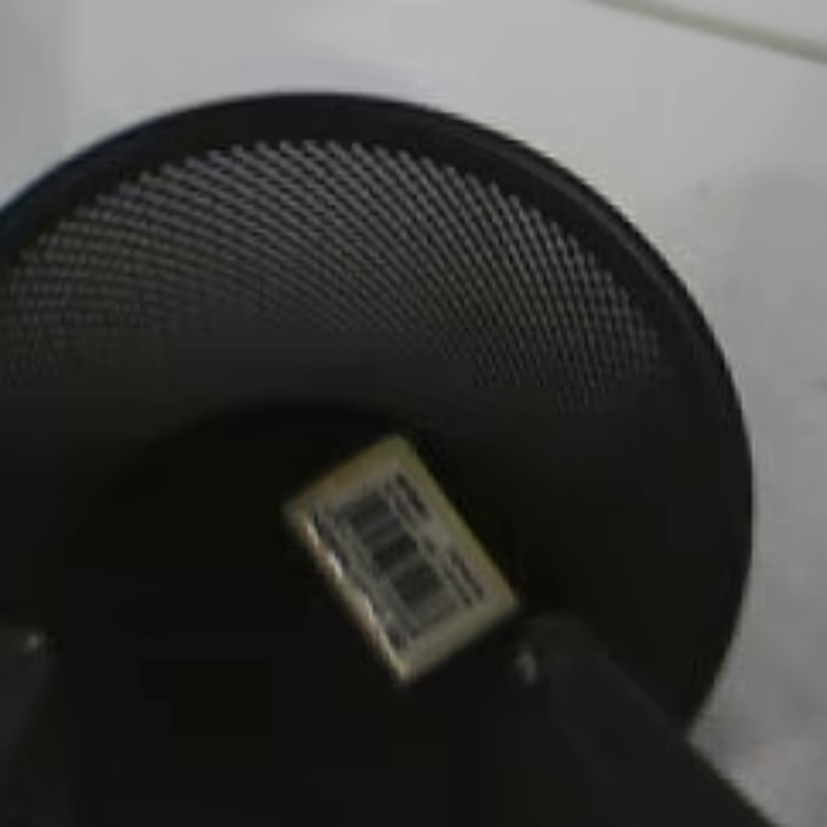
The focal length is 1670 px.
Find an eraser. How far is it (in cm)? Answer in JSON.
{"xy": [394, 551], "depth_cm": 24.5}
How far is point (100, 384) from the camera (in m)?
0.204
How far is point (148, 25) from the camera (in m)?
0.294
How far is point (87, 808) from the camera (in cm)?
15.1
